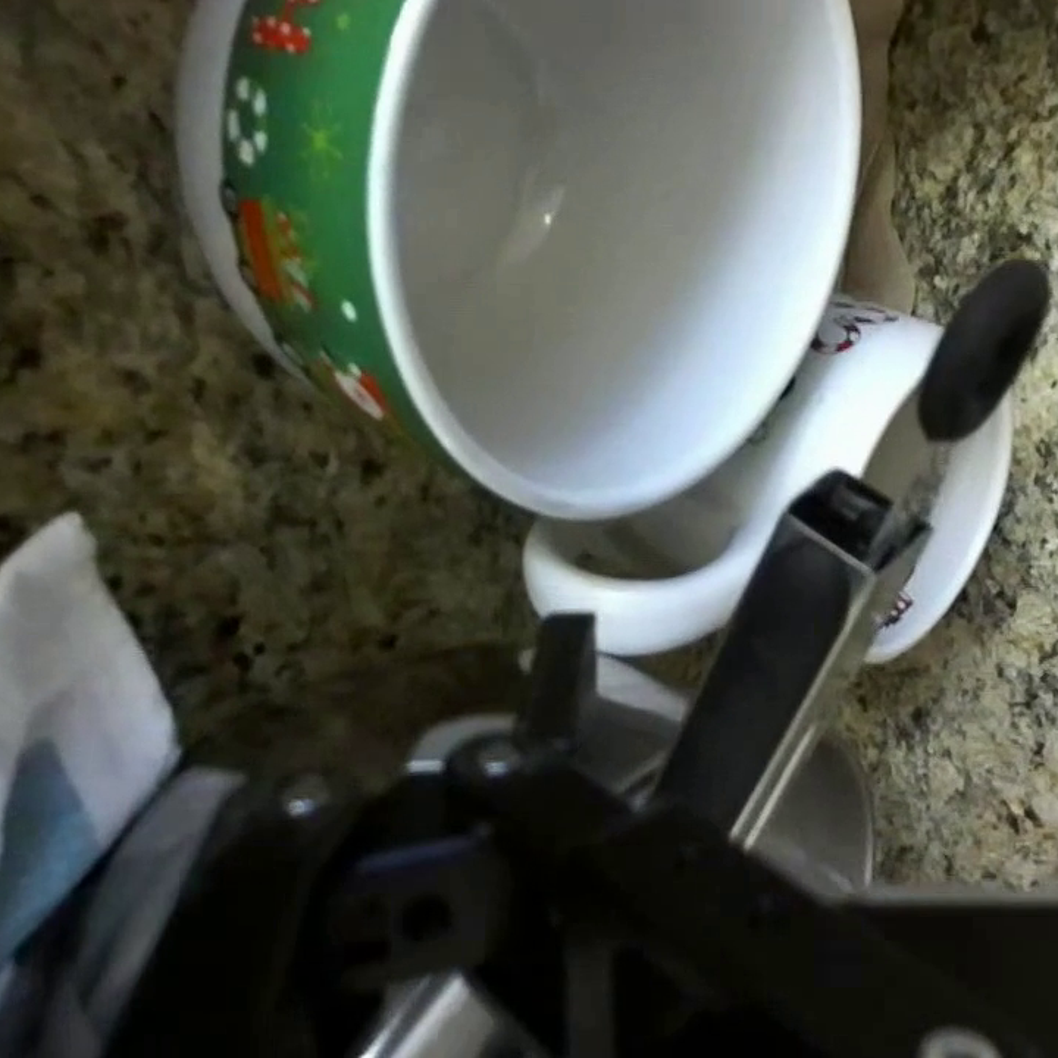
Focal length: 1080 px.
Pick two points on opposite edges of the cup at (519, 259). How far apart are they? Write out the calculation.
Real size: about 12.4 cm
Opposite edges: (207, 259), (839, 259)
Size in pixels = 839 - 207 = 632 px
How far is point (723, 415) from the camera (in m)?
0.229
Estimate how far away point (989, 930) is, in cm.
9.1
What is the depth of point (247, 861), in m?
0.097
